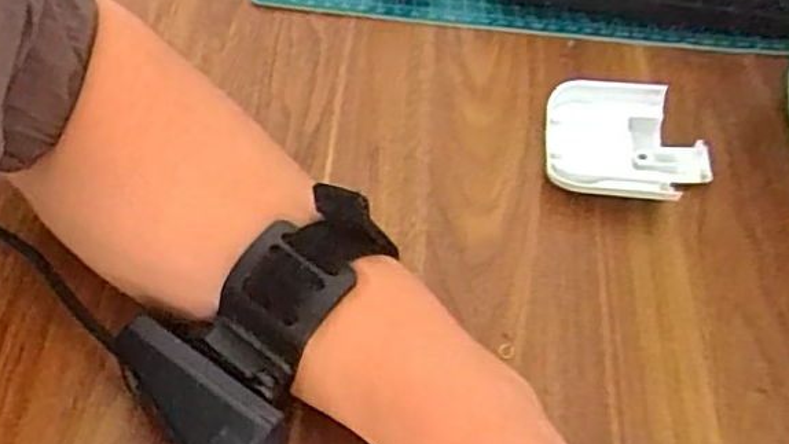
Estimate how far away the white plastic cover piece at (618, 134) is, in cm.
38.7
